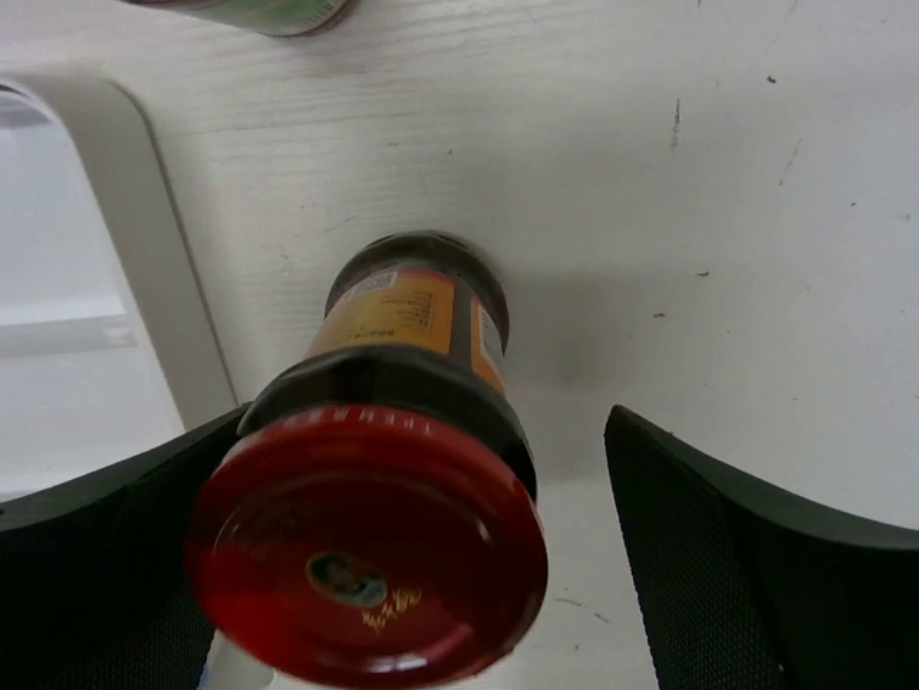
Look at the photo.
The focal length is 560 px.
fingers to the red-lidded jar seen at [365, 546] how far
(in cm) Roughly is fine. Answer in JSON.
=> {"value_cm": 6}
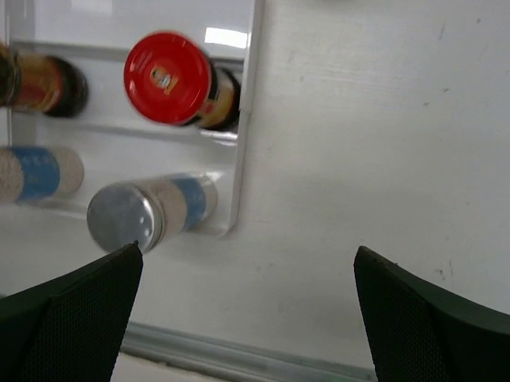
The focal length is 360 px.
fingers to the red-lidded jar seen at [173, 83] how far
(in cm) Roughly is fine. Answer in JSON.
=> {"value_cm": 16}
